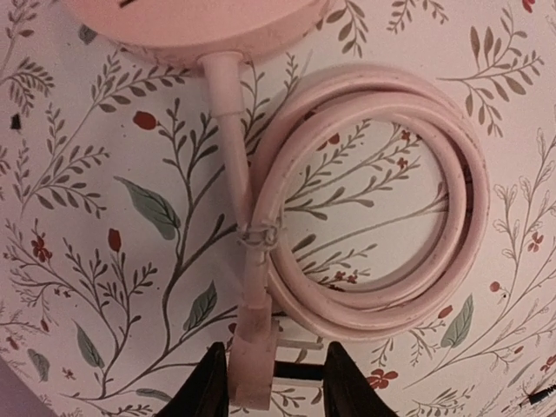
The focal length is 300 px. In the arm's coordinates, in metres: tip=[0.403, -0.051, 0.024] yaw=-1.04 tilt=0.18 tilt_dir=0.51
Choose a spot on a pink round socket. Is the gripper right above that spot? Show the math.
Pink round socket: at (184, 30)
Spot straight below the gripper: (276, 357)
Gap right in the picture ≈ -0.024 m
Gap up in the picture ≈ 0.101 m
Picture right, in the arm's axes = (cos(yaw), sin(yaw)) = (cos(-1.04), sin(-1.04)) = (0.506, -0.862)
Picture up, in the arm's axes = (-sin(yaw), cos(yaw)) = (0.862, 0.506)
Move = gap right · picture right + gap up · picture up = -0.024 · (0.506, -0.862) + 0.101 · (0.862, 0.506) = (0.075, 0.072) m
Goal = tip + move = (0.403, -0.051) + (0.075, 0.072) = (0.478, 0.021) m
Distance to move = √(0.075² + 0.072²) = 0.104 m
Lined up (within 0.02 m)? 0.104 ≥ 0.02, so no
